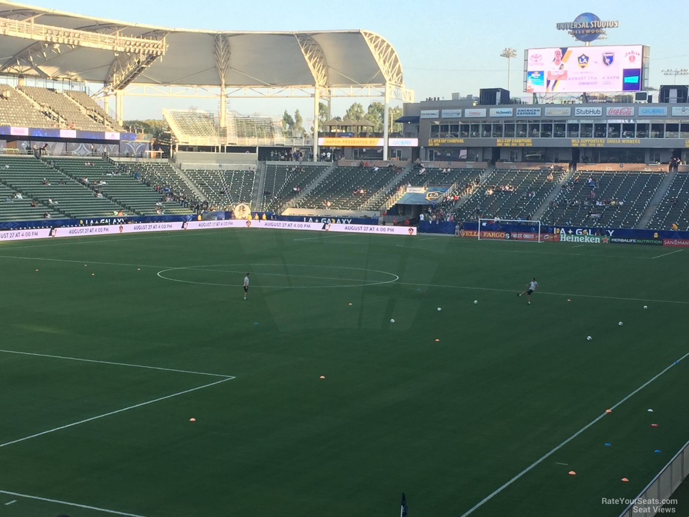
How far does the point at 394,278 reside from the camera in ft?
168

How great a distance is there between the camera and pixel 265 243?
73375mm

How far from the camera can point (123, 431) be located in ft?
69.2

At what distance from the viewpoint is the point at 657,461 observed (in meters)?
19.7

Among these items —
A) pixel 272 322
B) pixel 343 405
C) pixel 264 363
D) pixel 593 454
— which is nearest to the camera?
pixel 593 454

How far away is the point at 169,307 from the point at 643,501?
91.6 ft

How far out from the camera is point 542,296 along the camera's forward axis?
4475 centimetres

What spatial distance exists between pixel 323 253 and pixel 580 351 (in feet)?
117

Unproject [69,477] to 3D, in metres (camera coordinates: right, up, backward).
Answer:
(-5.62, -4.47, -18.00)

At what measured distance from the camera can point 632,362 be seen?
29766 mm

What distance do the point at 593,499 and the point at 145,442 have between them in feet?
32.7

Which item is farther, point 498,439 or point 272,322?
point 272,322

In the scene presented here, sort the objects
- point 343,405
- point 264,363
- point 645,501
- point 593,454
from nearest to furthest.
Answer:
point 645,501, point 593,454, point 343,405, point 264,363

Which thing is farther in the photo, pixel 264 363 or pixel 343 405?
pixel 264 363

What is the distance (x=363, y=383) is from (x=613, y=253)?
4770 centimetres

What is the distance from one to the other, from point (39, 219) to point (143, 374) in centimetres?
5141

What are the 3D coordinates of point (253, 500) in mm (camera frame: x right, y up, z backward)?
(-1755, -4663, -17016)

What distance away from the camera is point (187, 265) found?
2183 inches

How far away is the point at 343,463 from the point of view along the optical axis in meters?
19.2

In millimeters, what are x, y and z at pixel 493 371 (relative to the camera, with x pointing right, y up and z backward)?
(4722, -3597, -27984)

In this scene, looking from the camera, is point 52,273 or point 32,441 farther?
point 52,273

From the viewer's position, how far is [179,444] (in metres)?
20.2

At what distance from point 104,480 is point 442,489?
6.85 m
